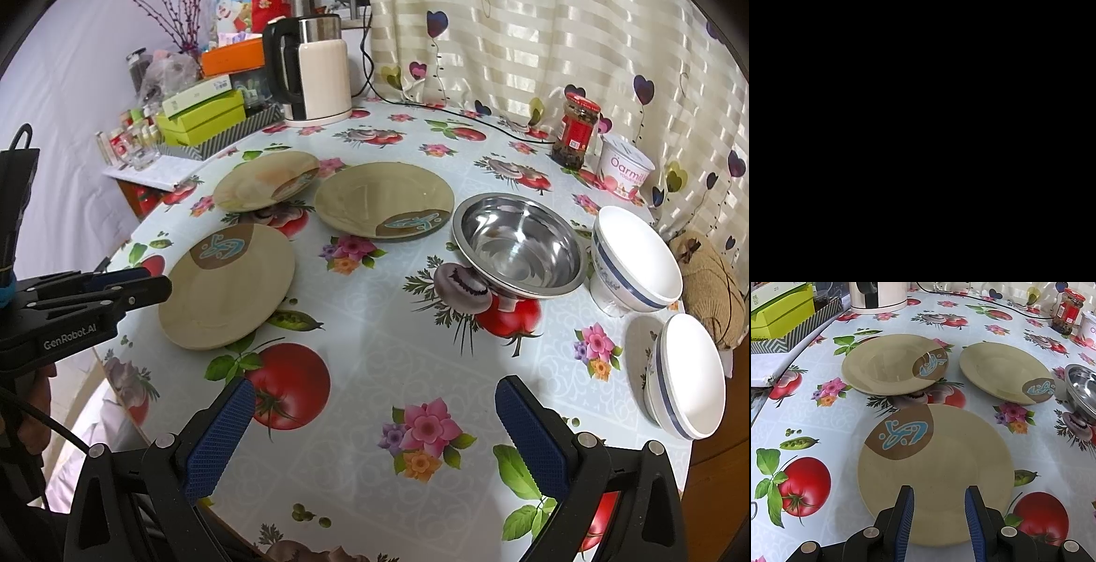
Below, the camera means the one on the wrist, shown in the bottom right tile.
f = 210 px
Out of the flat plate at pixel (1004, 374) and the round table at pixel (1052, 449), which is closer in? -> The round table.
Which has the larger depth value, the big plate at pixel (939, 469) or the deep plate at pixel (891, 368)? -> The deep plate.
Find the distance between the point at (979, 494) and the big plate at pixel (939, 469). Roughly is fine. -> About 9 cm.
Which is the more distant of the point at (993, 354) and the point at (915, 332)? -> The point at (915, 332).
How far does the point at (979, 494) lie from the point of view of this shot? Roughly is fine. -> About 10 cm.
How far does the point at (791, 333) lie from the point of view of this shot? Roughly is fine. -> About 33 cm.
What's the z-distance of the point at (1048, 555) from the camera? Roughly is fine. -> About 6 cm.
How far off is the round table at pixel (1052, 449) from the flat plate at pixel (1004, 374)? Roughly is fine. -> About 13 cm.
